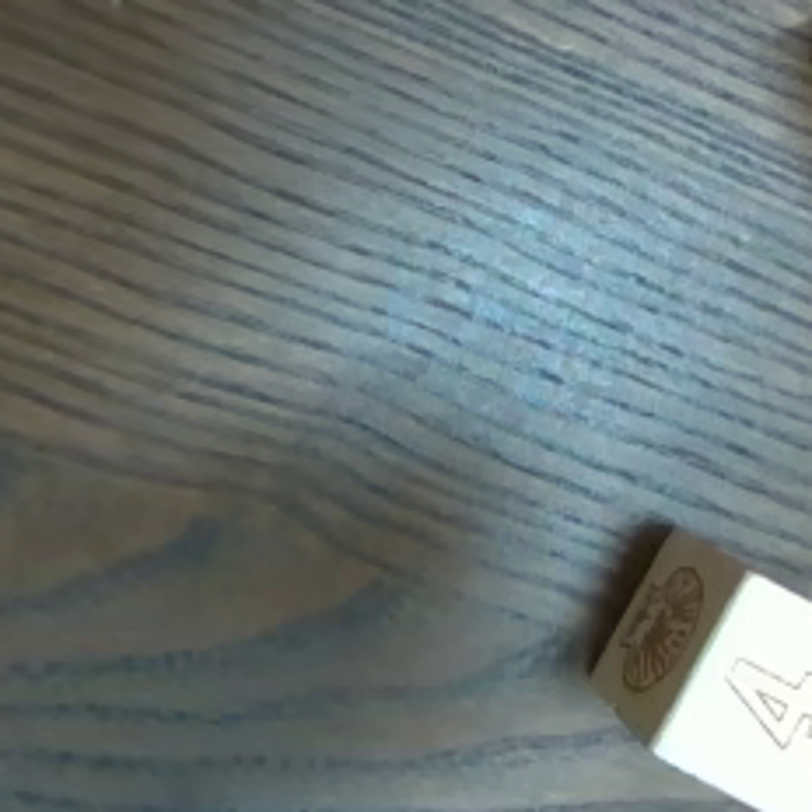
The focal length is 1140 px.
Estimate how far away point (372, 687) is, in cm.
18.6
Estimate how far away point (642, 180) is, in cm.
18.6
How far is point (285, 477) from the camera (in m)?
0.18
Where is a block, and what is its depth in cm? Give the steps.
Location: (750, 680)
Opposite edges: (687, 772), (791, 593)
Apparent size = √((791 - 687)² + (772 - 593)²) = 207 px
Actual size ≈ 3.0 cm
Depth = focal length · actual size / apparent size = 1140 · 3.0 / 207 = 16.5 cm
